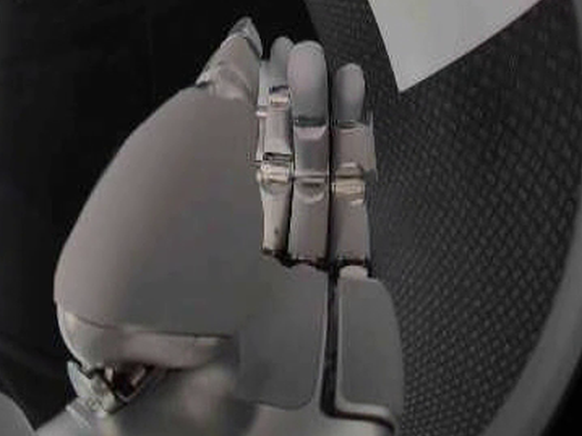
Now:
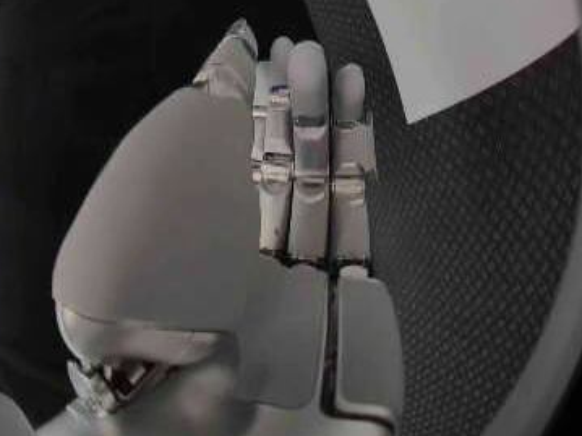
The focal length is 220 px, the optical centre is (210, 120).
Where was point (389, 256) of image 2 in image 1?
[386, 231]
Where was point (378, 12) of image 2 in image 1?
out of view
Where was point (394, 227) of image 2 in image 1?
[390, 200]
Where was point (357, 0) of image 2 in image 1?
out of view
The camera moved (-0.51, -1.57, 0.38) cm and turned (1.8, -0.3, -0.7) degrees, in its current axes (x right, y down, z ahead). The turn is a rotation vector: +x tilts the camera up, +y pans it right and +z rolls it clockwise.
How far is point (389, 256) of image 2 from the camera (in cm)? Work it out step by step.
Same point in image 1: (386, 231)
Lens distortion: too large to triangulate
Depth by eye ~ 18.1 cm
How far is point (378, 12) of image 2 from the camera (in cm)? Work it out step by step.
Same point in image 1: out of view, so can't triangulate
Depth by eye ~ 15.5 cm
